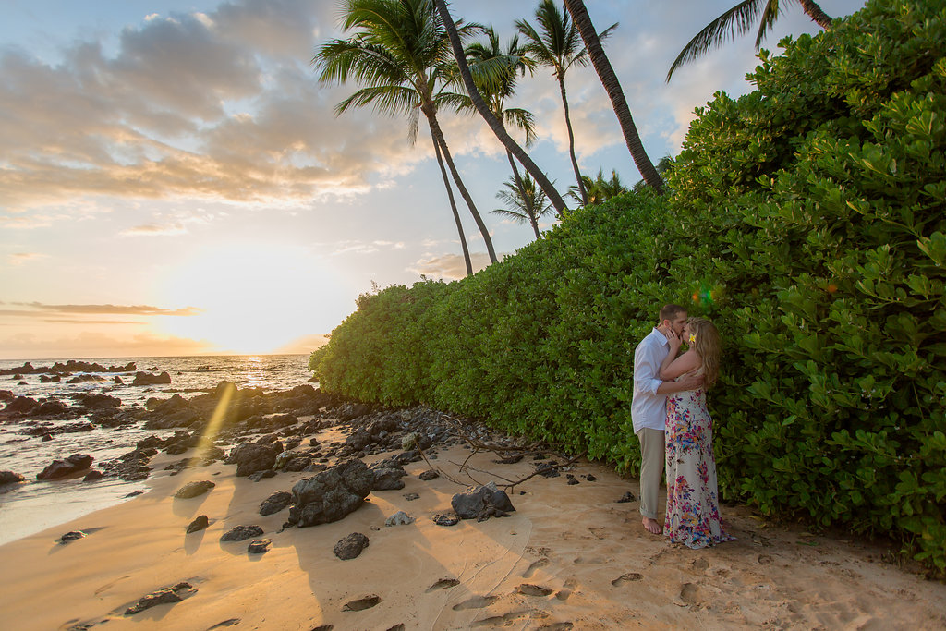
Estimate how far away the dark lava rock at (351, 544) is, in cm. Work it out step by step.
Edge pixels: (334, 555), (368, 537)
Actual size ≈ 35.3 cm
Size in the image = sqrt((368 - 334)^2 + (555 - 537)^2) = 38 px
Focal length ≈ 450 px
Depth = focal length * actual size / size in the image = 450 * 35.3 / 38 = 418.0 cm
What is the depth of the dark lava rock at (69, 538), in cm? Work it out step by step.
Edge pixels: (56, 542), (84, 532)
Actual size ≈ 36.6 cm
Size in the image = sqrt((84 - 56)^2 + (542 - 532)^2) = 30 px
Depth = focal length * actual size / size in the image = 450 * 36.6 / 30 = 549.0 cm
